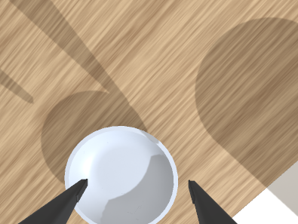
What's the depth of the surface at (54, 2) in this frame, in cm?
17.3 centimetres.
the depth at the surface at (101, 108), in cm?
18.4 centimetres.
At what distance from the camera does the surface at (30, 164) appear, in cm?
19.3 centimetres.
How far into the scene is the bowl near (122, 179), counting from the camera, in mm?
187 millimetres.
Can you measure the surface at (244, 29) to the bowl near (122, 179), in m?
0.141 metres.
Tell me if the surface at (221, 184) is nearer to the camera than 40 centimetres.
Yes.
